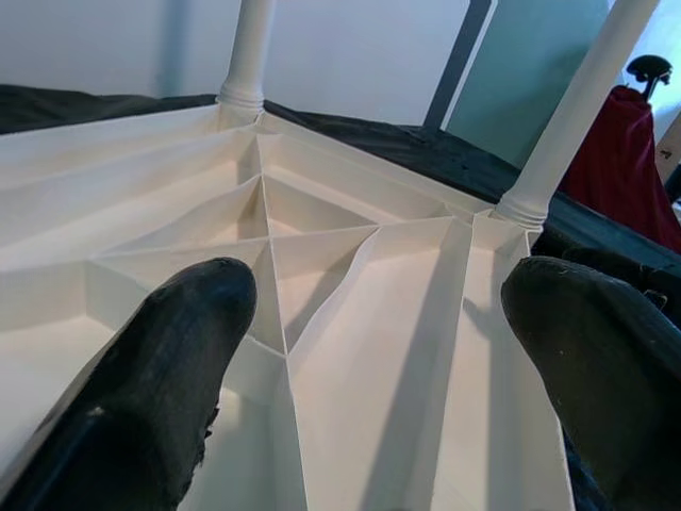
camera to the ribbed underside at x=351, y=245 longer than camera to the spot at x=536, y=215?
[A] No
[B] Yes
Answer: [A] No
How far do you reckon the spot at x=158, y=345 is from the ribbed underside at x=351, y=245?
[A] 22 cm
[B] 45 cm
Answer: [A] 22 cm
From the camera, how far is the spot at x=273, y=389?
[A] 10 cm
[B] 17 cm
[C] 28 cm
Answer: [B] 17 cm
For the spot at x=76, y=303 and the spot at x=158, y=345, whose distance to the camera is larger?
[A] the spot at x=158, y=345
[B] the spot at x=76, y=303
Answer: [B] the spot at x=76, y=303
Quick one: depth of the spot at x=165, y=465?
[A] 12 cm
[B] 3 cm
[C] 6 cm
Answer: [C] 6 cm
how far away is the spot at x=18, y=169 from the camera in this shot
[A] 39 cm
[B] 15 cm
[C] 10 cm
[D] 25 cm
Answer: [D] 25 cm
